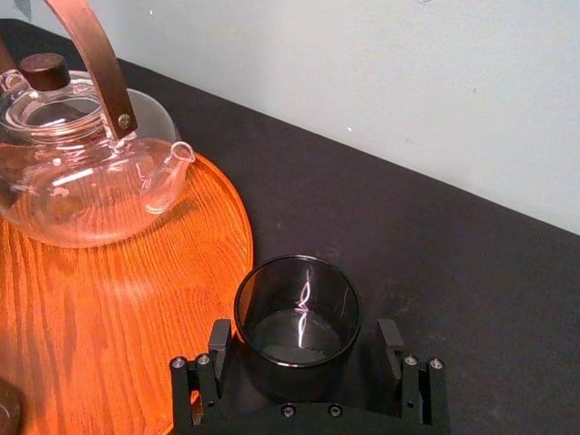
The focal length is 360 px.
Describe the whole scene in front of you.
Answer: A clear glass teapot with a brown handle and lid knob sits on a round orange wooden tray on a black surface. A dark, see-through cup stands between the fingers of my black gripper, beside the tray. A pale wall runs along the back.
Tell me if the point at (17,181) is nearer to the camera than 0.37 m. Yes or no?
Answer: Yes
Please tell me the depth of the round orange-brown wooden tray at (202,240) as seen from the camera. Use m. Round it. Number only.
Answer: 0.29
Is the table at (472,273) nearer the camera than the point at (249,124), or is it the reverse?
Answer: table at (472,273)
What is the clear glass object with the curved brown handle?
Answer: A teapot
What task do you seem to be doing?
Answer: Grasping or placing a dark cup
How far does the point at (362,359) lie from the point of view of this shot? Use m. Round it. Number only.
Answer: 0.22
